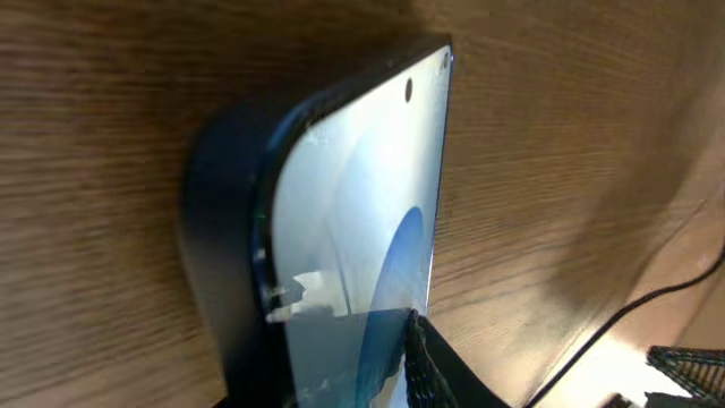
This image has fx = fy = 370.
which is nearer, point (392, 54) or point (688, 62) point (392, 54)
which is nearer, point (411, 44) or point (559, 175) point (411, 44)
which is nearer, point (650, 41) or point (425, 345) point (425, 345)
Give the depth of point (185, 296) relative to the camera. (in mm) ~77 mm
Find the distance between point (392, 54) and point (425, 345). (in mm) ~59 mm
Roughly how far is point (688, 62) from point (411, 44) in the actual scene? (in mm) ~162 mm
